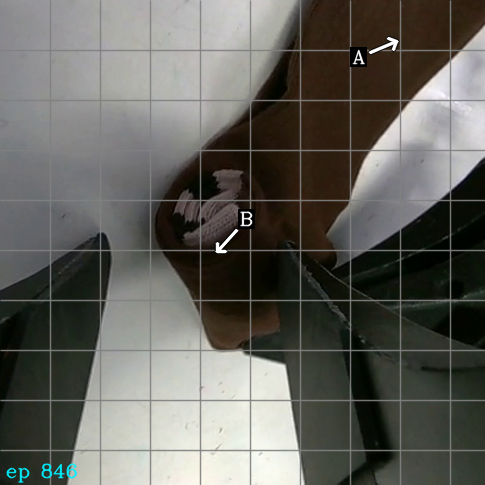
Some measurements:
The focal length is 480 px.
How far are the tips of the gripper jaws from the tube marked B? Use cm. Approximately 0.9 centimeters
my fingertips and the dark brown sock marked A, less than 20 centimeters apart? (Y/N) Y
